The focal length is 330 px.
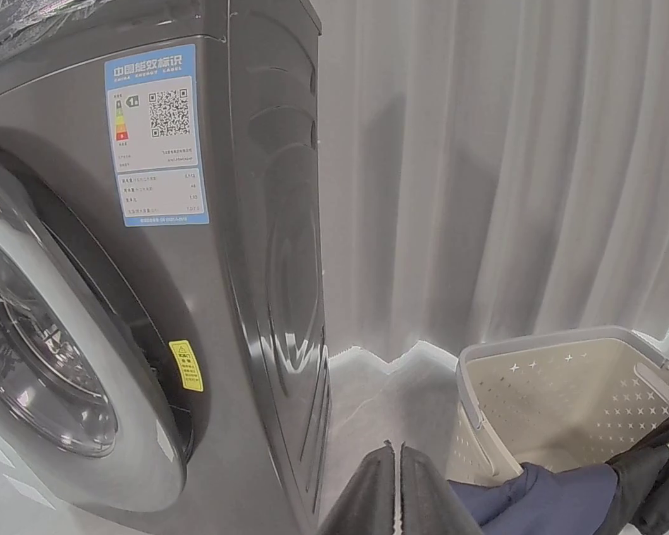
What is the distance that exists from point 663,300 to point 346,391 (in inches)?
44.44

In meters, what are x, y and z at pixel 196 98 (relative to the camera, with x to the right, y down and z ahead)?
(-0.084, -0.099, 0.180)

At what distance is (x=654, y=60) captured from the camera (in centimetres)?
48.8

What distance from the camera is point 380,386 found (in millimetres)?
872

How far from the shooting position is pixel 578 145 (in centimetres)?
60.6

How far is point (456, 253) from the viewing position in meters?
0.820

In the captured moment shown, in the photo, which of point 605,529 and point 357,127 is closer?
point 605,529

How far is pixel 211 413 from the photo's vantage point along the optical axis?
28.9 centimetres

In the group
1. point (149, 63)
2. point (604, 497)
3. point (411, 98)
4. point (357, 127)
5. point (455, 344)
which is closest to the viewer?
point (149, 63)

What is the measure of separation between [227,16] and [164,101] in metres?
0.066

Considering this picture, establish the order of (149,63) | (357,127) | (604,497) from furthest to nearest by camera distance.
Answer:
1. (357,127)
2. (604,497)
3. (149,63)

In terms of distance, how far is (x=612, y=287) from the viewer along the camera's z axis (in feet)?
2.550

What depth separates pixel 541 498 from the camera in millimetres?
236

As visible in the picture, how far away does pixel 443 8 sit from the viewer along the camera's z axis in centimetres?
58.3

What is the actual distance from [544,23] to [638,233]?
64.3 centimetres

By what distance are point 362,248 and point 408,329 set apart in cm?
28.1

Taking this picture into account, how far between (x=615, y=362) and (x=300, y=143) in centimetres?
67.2

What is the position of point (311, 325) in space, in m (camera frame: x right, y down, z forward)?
(-0.038, 0.094, 0.530)

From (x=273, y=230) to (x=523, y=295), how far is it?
0.771 meters

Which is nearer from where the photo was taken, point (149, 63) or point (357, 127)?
point (149, 63)

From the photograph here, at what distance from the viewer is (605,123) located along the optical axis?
61.7 cm

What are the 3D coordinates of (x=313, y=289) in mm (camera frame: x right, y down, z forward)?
(-35, 36, 550)

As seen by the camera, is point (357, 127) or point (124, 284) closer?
point (124, 284)
